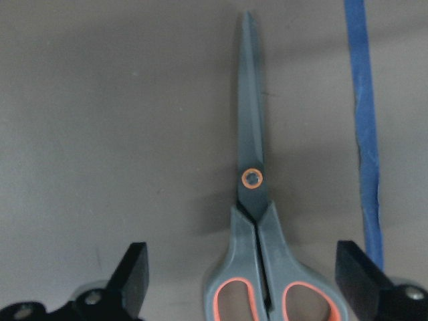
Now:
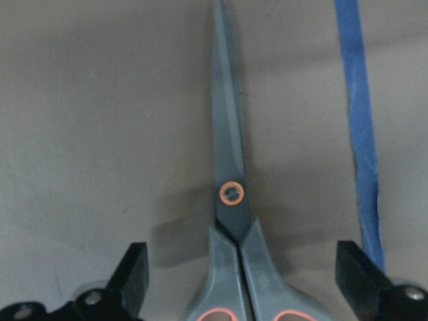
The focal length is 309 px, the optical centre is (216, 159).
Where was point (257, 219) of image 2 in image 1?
[273, 201]
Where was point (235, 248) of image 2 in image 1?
[253, 226]
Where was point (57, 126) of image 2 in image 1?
[104, 116]
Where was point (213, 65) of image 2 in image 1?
[240, 67]
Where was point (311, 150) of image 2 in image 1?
[321, 144]
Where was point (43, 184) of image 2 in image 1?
[89, 166]
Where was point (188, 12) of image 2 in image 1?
[220, 22]
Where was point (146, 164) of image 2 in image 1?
[178, 151]
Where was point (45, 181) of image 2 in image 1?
[91, 164]
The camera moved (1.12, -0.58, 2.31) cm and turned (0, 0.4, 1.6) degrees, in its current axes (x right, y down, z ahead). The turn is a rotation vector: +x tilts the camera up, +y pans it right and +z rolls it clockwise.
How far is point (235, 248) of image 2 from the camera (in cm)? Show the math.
Same point in image 1: (253, 226)
Lens distortion: small
With the camera's turn undone = (253, 226) rotated by (0, -0.4, -1.6) degrees = (253, 225)
Disparity in y = 225 - 248 = -23 px
Pixels from centre = 225 - 159 = 66 px
Depth = (focal length * move down - pixels from centre * move ahead) / disparity = (309 * (-0.58) - 66 * 2.31) / (-23) = (-179.22 - 152.46) / (-23) = -331.68 / (-23) = 14.4 cm
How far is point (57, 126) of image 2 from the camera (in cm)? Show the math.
Same point in image 1: (104, 116)
Lens distortion: small
With the camera's turn undone = (104, 116) rotated by (0, -0.4, -1.6) degrees = (100, 119)
Disparity in x = 100 - 57 = 43 px
Pixels from centre = 100 - 216 = -116 px
Depth = (focal length * move right - pixels from centre * move ahead) / disparity = (309 * 1.12 - (-116) * 2.31) / 43 = (346.08 - (-267.96)) / 43 = 614.04 / 43 = 14.3 cm
